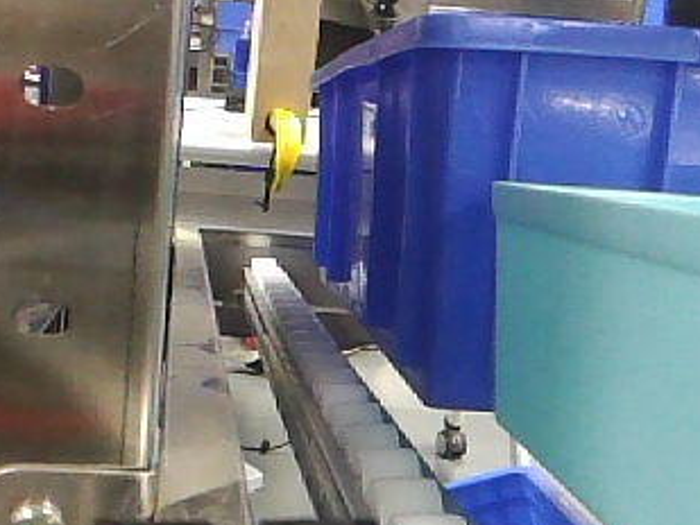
Work out whether the point at <39, 336> or the point at <617, 145> is the more distant one. Answer: The point at <617, 145>
is the camera less than 13 centimeters away from the point at <75, 3>
Reply YES or NO. Answer: NO
Check if the point at <118, 225> is closer to camera than the point at <590, 32>. Reply YES or NO. Answer: YES
distance from camera to the point at <438, 84>? Report lengths in centimeters. Answer: About 50.0 centimeters
Checking: how far is the point at <75, 3> from the point at <118, 225>? Report lengths in centimeters. Answer: About 4.5 centimeters
What's the range from the camera to the point at <340, 467>? Report lengths in centimeters. Answer: About 49.5 centimeters
How far is the point at <590, 32> to the point at <39, 336>? Report lengths in centimeters. Answer: About 30.8 centimeters
I'd like to know the distance between the point at <617, 145> and the point at <340, 467>. Report lengths in centimeters. Answer: About 18.1 centimeters
